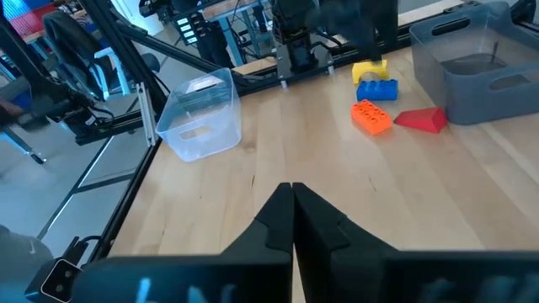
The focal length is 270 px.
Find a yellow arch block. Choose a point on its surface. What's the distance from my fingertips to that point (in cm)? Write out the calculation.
Where the fingertips would meet: at (295, 195), depth ≈ 10.9 cm
Yellow arch block: at (369, 67), depth ≈ 51.0 cm
Forward = object depth - fingertip depth = 51.0 - 10.9 = 40.1 cm
Right of the fingertips ≈ 17.8 cm
Down from the fingertips ≈ -17.3 cm
Straight-line distance = √(forward² + right² + down²) = √(40.1² + 17.8² + (-17.3)²) = 47.2 cm
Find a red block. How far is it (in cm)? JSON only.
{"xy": [427, 120], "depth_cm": 37.8}
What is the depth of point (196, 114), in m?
0.62
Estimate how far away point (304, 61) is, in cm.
60.3
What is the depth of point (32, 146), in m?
3.15
